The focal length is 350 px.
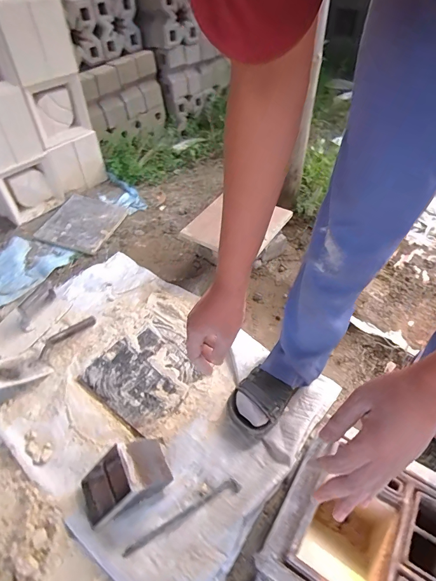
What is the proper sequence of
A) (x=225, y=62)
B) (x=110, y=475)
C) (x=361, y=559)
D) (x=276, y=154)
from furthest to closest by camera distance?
(x=225, y=62), (x=110, y=475), (x=361, y=559), (x=276, y=154)

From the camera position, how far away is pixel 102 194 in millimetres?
1410

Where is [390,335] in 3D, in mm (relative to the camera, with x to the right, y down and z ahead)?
(457, 119, 939)

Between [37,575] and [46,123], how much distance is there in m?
1.259

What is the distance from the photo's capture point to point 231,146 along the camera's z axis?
1.345 feet

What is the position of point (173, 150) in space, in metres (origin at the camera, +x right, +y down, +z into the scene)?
(-0.208, -0.661, 1.673)

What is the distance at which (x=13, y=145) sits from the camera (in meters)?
1.133

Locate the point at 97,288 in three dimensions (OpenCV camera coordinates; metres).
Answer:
(-0.365, -0.005, 1.075)

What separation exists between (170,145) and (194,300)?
1.050 m

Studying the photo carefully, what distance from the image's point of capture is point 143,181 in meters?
1.498

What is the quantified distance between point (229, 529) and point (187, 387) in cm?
30.0

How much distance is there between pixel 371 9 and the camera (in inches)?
17.77

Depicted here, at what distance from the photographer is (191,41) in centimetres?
160.7

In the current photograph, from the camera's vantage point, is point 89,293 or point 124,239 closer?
point 89,293

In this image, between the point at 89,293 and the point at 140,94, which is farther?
the point at 140,94

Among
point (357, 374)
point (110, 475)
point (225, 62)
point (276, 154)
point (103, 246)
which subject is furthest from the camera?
point (225, 62)

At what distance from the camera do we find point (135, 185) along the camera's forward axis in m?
1.470

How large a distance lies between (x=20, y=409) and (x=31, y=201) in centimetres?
77.7

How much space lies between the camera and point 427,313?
0.979 metres

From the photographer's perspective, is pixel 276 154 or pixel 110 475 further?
pixel 110 475

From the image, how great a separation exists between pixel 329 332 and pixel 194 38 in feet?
5.081

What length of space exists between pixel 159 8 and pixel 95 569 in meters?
1.895

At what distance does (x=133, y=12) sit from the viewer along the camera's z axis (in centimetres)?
147.4
